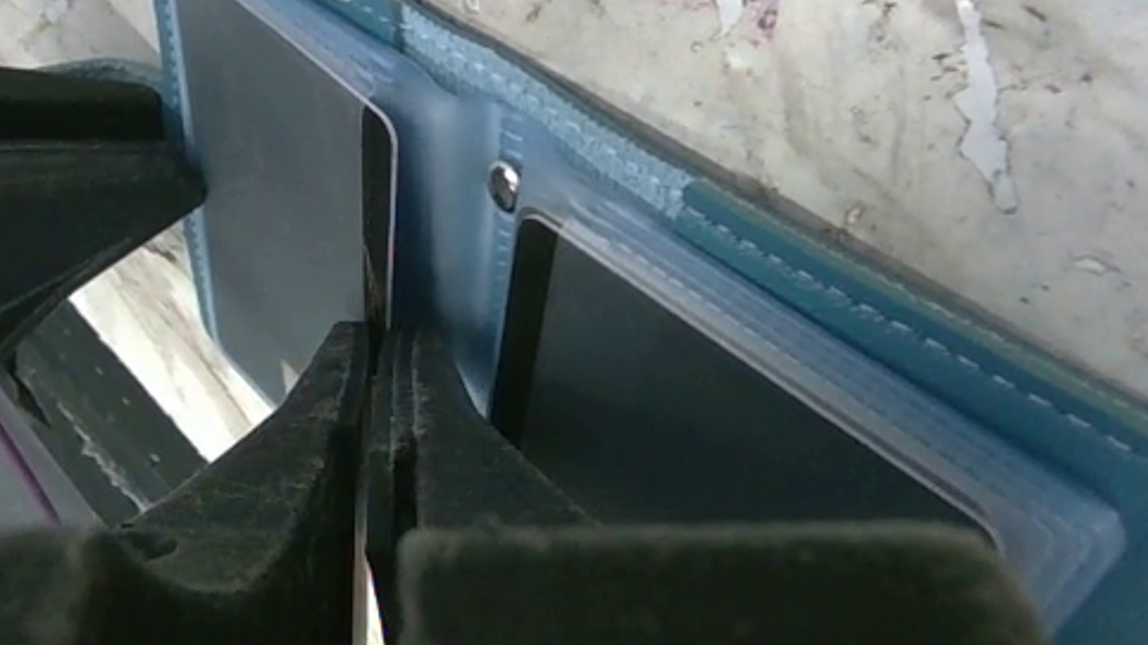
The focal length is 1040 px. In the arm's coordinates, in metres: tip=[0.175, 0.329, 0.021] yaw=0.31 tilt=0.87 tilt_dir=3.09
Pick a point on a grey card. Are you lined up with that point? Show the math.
Grey card: at (287, 196)
Going straight down, the gripper lands at: (432, 314)
Offset right in the picture ≈ -0.024 m
Offset up in the picture ≈ 0.013 m
Picture right, in the arm's axes = (cos(yaw), sin(yaw)) = (cos(0.31), sin(0.31)) = (0.952, 0.305)
Picture up, in the arm's axes = (-sin(yaw), cos(yaw)) = (-0.305, 0.952)
Move = offset right × picture right + offset up × picture up = -0.024 × (0.952, 0.305) + 0.013 × (-0.305, 0.952) = (-0.027, 0.005) m
Goal = tip + move = (0.175, 0.329) + (-0.027, 0.005) = (0.148, 0.334) m
Length of the move = √((-0.027)² + 0.005²) = 0.027 m
Lined up (within 0.02 m)? 0.027 ≥ 0.02, so no
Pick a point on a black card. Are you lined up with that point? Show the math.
Black card: at (706, 408)
Going straight down, the gripper lands at: (432, 314)
Offset right in the picture ≈ 0.049 m
Offset up in the picture ≈ 0.023 m, ignoring height (the point only appears below the landing spot because of the viewpoint)
Picture right, in the arm's axes = (cos(yaw), sin(yaw)) = (cos(0.31), sin(0.31)) = (0.952, 0.305)
Picture up, in the arm's axes = (-sin(yaw), cos(yaw)) = (-0.305, 0.952)
Move = offset right × picture right + offset up × picture up = 0.049 × (0.952, 0.305) + 0.023 × (-0.305, 0.952) = (0.040, 0.037) m
Goal = tip + move = (0.175, 0.329) + (0.040, 0.037) = (0.215, 0.366) m
Length of the move = √(0.040² + 0.037²) = 0.054 m
Lined up (within 0.02 m)? 0.054 ≥ 0.02, so no
